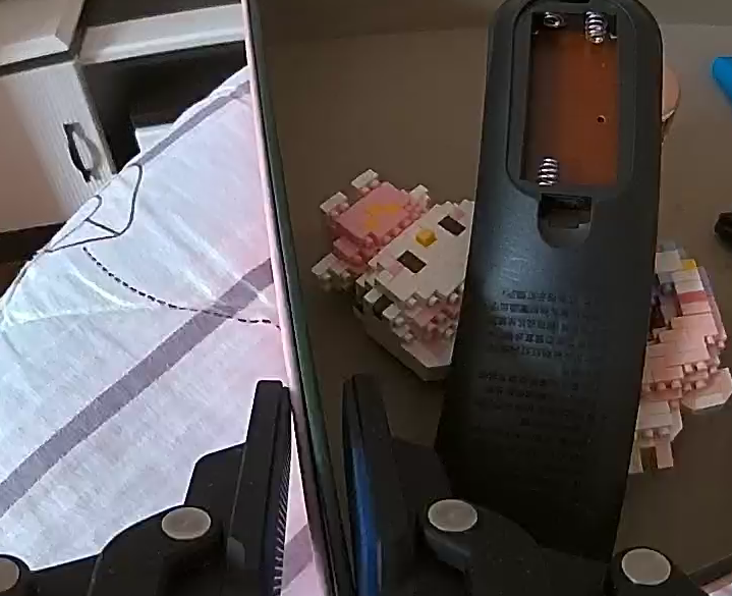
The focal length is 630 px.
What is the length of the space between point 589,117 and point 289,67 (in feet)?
0.433

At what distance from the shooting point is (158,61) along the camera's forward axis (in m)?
0.800

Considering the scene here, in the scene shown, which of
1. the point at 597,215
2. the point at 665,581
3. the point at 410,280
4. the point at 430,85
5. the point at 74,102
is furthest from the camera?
the point at 74,102

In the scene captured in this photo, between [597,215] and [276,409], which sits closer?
[276,409]

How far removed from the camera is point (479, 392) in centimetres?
12.8

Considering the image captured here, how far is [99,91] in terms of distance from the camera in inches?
31.87

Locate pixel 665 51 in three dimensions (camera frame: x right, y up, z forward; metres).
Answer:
(0.139, 0.107, 0.246)

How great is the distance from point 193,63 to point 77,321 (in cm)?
76.5

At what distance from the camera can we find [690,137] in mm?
213

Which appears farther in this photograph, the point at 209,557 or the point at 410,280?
the point at 410,280

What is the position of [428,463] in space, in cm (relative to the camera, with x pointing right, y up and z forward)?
(1.0, -2.5, 9.4)

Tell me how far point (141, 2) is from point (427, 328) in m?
0.901

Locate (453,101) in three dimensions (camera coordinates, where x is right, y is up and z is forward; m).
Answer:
(0.032, 0.070, 0.217)

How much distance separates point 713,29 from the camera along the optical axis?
10.33 inches

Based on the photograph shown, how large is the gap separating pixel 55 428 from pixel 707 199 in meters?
0.216

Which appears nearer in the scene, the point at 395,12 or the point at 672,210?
the point at 672,210

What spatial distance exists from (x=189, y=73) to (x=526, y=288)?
82.9cm

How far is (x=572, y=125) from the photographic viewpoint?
0.130 m

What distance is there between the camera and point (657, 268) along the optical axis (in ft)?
0.476

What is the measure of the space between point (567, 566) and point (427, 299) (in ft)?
0.250

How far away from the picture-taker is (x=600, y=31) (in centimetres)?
13.3

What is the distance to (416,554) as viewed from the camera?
0.077 meters

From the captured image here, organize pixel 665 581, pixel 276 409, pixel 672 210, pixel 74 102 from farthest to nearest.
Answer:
pixel 74 102
pixel 672 210
pixel 276 409
pixel 665 581
